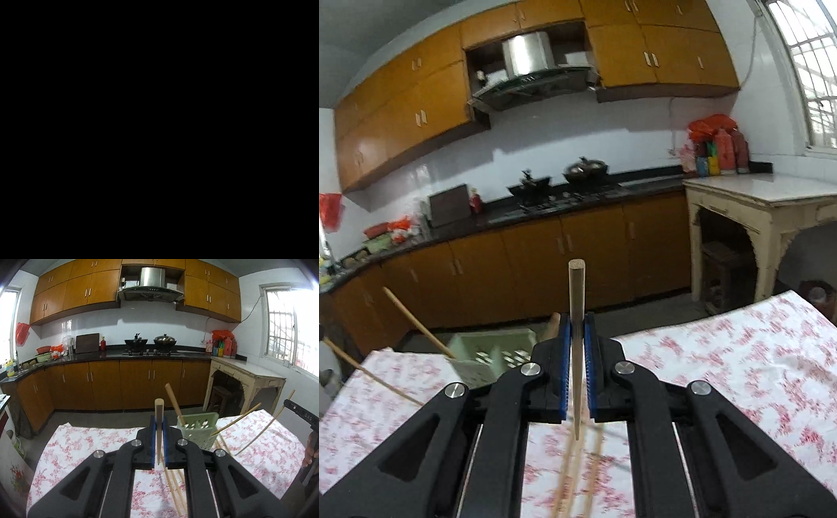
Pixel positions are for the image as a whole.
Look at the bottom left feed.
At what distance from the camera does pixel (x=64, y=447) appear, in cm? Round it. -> 31
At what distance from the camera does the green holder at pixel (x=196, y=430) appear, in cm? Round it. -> 29
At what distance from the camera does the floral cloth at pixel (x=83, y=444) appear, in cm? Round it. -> 36
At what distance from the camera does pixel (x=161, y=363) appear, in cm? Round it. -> 144
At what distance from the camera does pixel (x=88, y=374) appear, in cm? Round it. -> 130
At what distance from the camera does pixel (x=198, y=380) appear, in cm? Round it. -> 162
